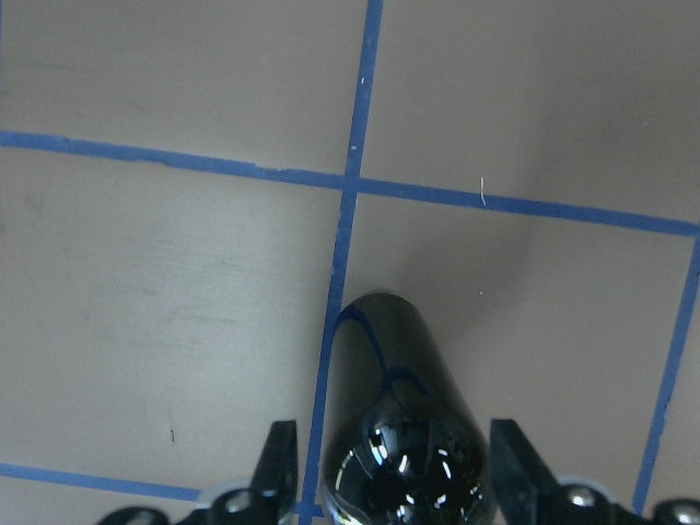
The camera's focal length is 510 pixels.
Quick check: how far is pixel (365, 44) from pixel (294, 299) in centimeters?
17.4
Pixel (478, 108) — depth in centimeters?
33.0
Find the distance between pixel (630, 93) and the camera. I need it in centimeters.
32.8
